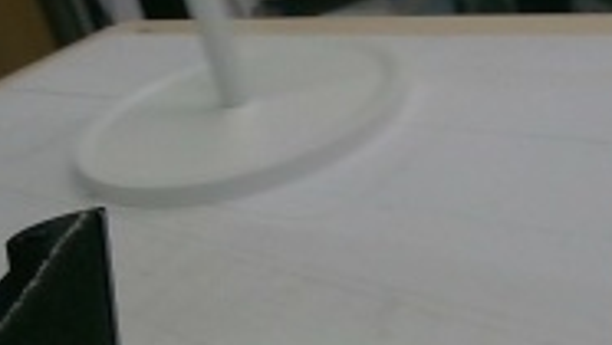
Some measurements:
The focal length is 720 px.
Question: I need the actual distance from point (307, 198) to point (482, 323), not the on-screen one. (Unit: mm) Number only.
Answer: 126

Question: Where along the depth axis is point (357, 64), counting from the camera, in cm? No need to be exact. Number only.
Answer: 46

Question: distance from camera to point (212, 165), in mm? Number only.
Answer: 377

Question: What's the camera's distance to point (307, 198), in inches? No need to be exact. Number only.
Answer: 14

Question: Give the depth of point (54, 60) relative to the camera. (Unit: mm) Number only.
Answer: 701

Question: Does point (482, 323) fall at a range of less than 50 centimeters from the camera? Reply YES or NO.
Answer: YES

